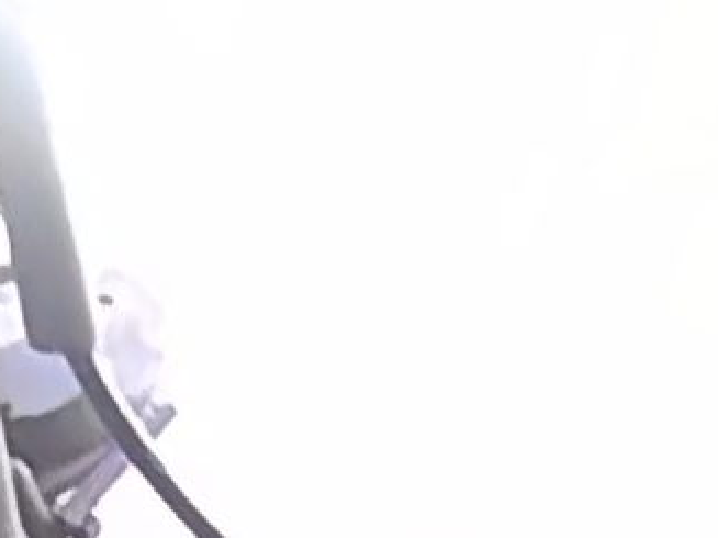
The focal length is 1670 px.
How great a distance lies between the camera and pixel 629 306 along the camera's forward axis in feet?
2.75

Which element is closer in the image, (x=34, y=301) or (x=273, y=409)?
(x=34, y=301)

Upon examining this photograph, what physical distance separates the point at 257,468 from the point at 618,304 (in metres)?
0.37

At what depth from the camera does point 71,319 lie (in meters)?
0.68

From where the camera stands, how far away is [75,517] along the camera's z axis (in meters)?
0.79

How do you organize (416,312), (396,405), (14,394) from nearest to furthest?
(14,394) < (416,312) < (396,405)

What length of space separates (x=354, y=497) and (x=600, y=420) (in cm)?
22.0

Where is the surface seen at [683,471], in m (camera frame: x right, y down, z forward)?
(0.195, 0.121, 1.008)

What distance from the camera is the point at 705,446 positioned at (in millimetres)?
982

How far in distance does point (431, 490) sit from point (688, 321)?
0.31 m

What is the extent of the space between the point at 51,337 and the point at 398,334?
31.7cm

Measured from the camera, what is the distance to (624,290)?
830mm

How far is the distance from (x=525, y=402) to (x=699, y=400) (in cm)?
10.4

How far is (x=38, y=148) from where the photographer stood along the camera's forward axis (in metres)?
0.65

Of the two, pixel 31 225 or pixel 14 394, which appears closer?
pixel 31 225

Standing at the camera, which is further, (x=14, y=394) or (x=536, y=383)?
(x=536, y=383)

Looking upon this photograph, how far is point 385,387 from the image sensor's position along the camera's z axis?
1.02 meters

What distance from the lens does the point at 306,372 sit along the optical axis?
40.36 inches

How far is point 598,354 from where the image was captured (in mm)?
906

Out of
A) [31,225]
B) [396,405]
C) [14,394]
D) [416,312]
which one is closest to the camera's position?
[31,225]

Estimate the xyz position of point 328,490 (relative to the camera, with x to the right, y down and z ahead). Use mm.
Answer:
(-21, 149, 1121)

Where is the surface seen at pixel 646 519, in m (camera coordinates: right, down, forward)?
(0.182, 0.158, 1.059)

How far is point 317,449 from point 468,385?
6.31 inches
